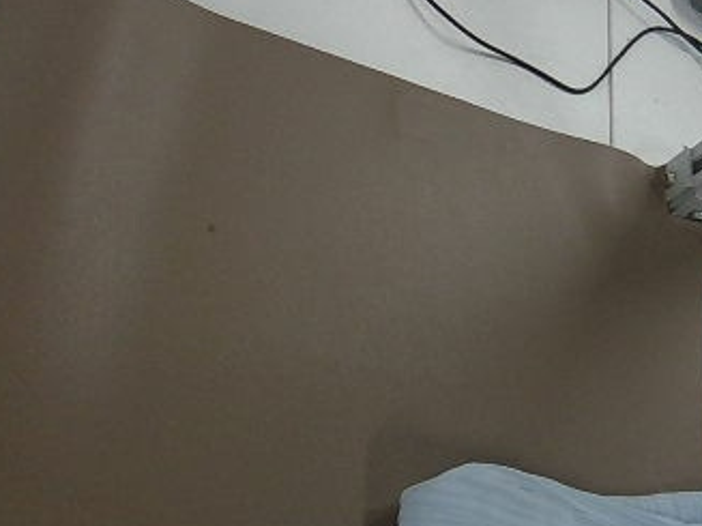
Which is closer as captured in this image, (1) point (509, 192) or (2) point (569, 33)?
(1) point (509, 192)

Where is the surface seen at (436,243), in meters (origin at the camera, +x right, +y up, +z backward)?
(0.042, 0.010, -0.490)

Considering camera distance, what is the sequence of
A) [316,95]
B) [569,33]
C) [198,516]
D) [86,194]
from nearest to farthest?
[198,516] → [86,194] → [316,95] → [569,33]

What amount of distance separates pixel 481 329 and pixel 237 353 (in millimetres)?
122

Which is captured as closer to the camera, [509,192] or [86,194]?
[86,194]

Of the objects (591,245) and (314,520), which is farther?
(591,245)

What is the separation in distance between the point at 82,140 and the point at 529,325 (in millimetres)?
226

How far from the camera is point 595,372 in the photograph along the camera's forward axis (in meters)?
0.495

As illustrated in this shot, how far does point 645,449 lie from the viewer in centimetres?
48.7

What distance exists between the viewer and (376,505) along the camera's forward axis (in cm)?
42.5

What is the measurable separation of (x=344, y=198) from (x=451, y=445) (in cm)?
12.7

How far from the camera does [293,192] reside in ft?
1.544

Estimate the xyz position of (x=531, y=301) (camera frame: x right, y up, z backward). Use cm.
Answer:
(9.1, -1.9, -49.8)

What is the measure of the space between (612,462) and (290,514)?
6.51 inches

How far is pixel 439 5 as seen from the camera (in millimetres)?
702

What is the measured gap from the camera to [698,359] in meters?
0.524

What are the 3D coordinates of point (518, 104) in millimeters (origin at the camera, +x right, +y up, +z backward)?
(118, 112, -694)

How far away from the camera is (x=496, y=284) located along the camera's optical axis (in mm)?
494

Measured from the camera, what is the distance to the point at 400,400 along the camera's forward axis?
1.471 feet

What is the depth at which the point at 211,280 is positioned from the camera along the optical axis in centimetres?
43.7

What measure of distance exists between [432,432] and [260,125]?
165mm

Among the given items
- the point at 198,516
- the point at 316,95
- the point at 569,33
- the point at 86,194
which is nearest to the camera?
the point at 198,516

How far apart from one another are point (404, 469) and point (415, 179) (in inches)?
5.77
